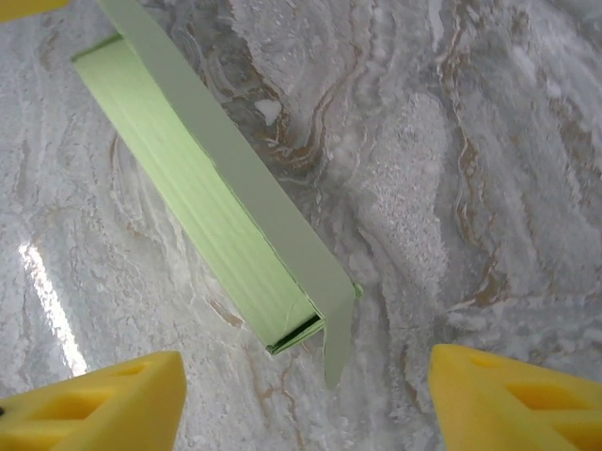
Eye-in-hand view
depth difference (the spot at pixel (544, 155) farther than the spot at pixel (549, 332)) (centimetres): 4.0
measured depth of the spot at pixel (217, 214) (centimetres): 14.8
closest to lens, the spot at pixel (89, 400) or the spot at pixel (169, 313): spot at pixel (89, 400)
measured distance the spot at pixel (89, 400) to the spot at pixel (440, 158) (centimetres): 26.1
